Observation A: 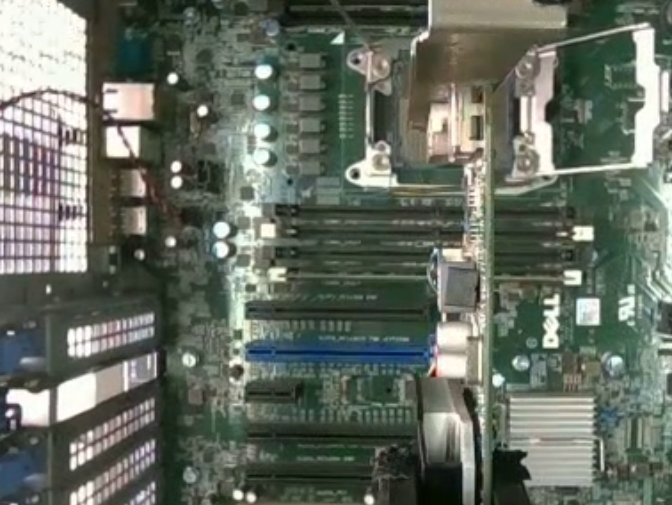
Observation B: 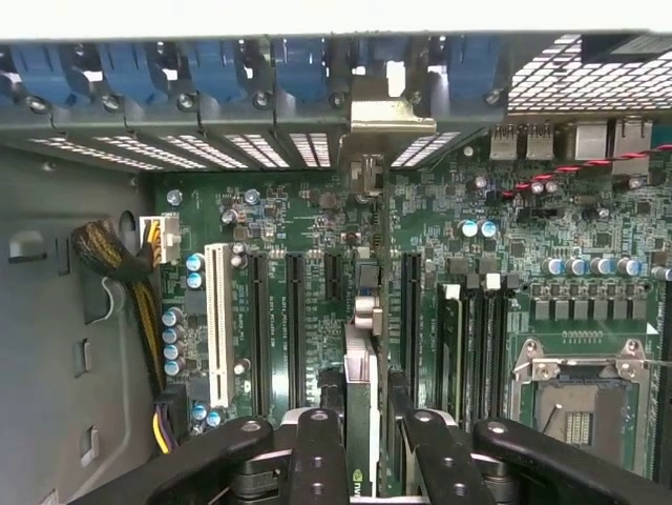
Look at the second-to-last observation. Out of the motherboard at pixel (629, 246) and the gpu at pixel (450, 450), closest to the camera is the gpu.
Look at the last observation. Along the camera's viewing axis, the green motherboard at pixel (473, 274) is 8.1 inches out.
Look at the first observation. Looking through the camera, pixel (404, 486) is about 5.2 inches away.
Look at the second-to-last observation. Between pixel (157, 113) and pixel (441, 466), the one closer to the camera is pixel (441, 466).
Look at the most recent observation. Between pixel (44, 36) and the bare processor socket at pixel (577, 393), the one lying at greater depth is the bare processor socket at pixel (577, 393).
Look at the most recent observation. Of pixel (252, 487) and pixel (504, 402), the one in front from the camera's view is pixel (252, 487).
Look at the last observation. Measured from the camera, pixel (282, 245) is 8.8 inches away.
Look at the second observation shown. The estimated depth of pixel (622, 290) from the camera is 8.8 inches.
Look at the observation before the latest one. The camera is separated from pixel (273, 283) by 13.9 inches.
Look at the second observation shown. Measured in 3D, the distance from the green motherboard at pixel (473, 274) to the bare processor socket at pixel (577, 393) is 3.7 inches.
